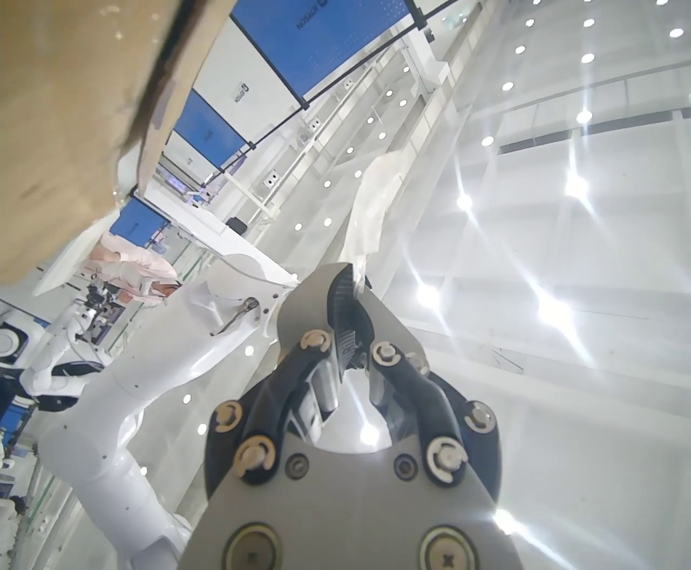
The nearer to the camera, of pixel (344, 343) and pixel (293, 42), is pixel (344, 343).
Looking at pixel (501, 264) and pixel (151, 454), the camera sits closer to pixel (501, 264).
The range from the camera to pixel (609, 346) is ten feet.
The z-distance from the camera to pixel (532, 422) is eleven feet.
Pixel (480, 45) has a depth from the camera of twenty-two feet.
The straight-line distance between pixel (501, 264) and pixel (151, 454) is twenty-seven feet.
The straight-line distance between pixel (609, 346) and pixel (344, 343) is fifteen feet.
